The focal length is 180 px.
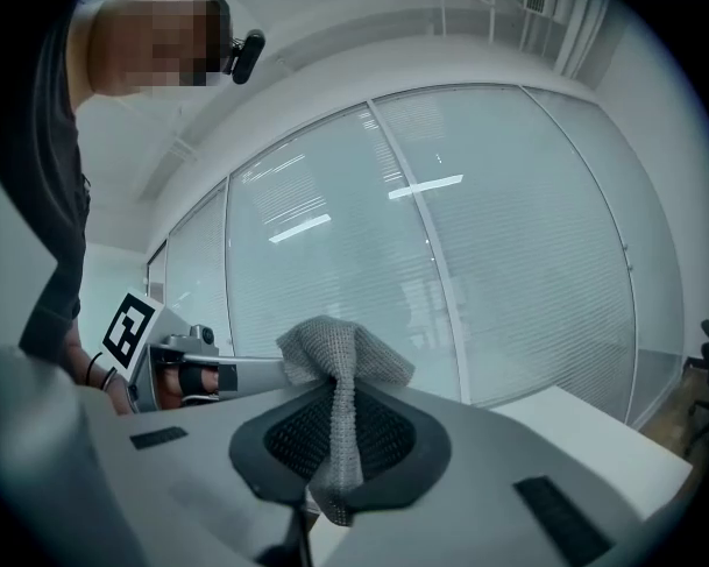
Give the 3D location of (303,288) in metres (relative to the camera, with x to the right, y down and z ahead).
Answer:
(-0.217, 0.019, 0.729)

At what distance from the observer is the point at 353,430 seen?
0.09 metres

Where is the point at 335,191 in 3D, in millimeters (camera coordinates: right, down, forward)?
(-82, -416, 744)

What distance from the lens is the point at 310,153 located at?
819 mm

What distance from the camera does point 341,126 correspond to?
0.79 meters

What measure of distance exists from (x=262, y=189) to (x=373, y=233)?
2.371 feet

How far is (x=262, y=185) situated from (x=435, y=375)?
4.148 ft

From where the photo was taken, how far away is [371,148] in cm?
72.5

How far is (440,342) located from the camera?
0.57 m

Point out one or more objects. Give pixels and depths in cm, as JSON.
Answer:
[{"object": "grey knitted cloth", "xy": [338, 349], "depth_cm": 9.8}]

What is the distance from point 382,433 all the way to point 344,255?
0.66 m

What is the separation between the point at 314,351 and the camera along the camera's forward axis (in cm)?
10.3

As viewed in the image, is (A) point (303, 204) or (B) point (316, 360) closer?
(B) point (316, 360)

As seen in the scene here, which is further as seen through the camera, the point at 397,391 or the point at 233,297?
the point at 233,297

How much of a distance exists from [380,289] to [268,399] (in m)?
0.59

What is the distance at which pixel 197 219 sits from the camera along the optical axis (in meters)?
1.07

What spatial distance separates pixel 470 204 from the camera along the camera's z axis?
58.2 cm
